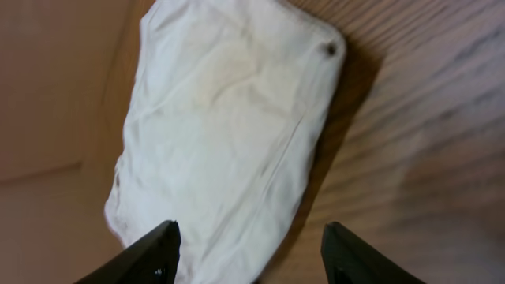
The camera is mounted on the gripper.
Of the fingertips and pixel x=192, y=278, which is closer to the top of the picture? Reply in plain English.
The fingertips are closer to the top edge than pixel x=192, y=278.
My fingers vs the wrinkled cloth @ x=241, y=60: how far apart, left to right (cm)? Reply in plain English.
With respect to the gripper tips, the lateral displacement of the wrinkled cloth @ x=241, y=60 is 0.7 centimeters to the left.
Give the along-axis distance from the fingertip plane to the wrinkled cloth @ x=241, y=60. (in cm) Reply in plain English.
Looking down the gripper's axis, the fingertips are behind the wrinkled cloth @ x=241, y=60 by 12.3 centimeters.
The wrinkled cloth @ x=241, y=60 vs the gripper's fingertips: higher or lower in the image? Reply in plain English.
The wrinkled cloth @ x=241, y=60 is higher in the image.
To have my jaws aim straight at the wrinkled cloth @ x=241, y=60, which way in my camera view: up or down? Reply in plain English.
Seen from the hand camera, aiming at the wrinkled cloth @ x=241, y=60 calls for a shift up.
